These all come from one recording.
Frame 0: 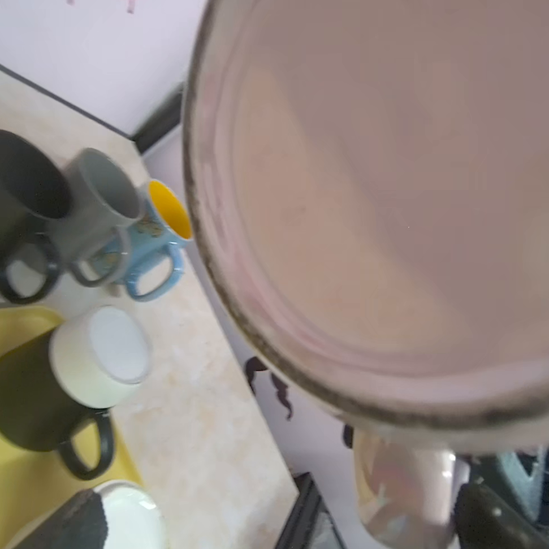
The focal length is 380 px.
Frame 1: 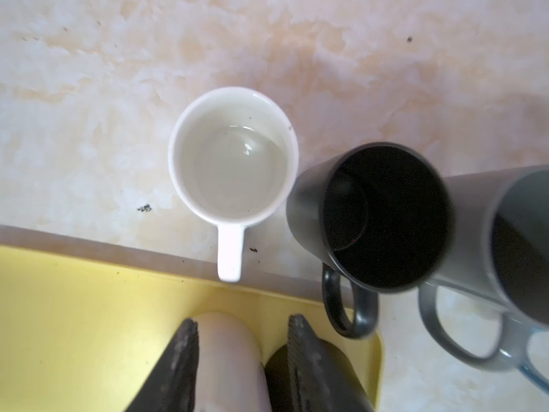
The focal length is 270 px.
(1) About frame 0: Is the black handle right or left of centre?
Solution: left
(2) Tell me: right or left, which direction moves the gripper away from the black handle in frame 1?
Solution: left
